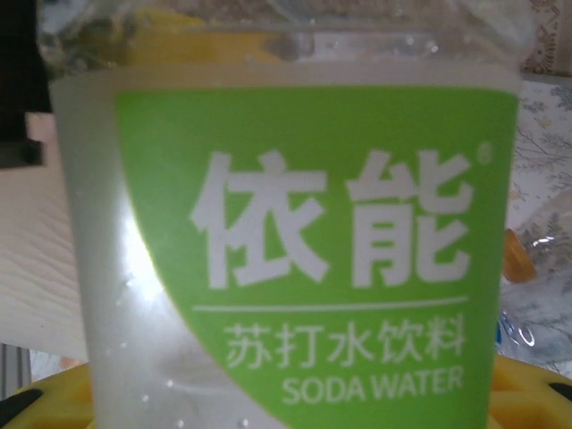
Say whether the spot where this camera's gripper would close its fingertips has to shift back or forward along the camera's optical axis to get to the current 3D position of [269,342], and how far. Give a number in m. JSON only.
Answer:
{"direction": "back", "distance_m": 0.041}

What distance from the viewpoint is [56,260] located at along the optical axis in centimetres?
34.9

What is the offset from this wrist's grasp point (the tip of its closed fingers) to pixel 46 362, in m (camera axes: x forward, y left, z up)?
(0.408, 0.354, -0.180)

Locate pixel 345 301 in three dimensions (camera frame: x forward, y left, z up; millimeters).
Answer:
(51, -8, -13)

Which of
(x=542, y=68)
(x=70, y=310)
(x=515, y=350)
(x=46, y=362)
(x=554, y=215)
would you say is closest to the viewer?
(x=515, y=350)

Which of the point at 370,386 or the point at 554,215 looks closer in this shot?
the point at 370,386

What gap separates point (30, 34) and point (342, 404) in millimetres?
126

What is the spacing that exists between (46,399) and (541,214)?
362 mm

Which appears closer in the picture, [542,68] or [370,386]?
[370,386]

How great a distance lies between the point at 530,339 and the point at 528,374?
0.240 meters

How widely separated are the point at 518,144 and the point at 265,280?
39.5 cm

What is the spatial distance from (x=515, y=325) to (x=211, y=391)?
0.288 meters

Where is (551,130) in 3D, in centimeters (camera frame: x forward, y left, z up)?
(34.6, -26.4, 8.4)

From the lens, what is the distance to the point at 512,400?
57 mm

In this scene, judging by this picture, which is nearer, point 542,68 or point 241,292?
point 241,292

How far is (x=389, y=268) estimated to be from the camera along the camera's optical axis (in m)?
0.051

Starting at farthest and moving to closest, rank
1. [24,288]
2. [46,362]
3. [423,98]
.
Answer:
[46,362], [24,288], [423,98]

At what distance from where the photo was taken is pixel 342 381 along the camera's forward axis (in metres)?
0.052

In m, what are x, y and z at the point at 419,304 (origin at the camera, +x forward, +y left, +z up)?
(0.052, -0.020, -0.013)

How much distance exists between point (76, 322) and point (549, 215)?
1.607 feet

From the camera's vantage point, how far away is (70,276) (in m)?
0.363

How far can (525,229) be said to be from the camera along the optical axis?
302mm

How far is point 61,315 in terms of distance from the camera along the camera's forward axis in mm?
375

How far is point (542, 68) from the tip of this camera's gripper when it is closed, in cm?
48.8

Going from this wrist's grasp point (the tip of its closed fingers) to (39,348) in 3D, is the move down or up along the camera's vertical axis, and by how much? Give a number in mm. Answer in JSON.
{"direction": "down", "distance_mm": 121}

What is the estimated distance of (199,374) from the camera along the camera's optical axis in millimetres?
52

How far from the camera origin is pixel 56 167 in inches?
12.84
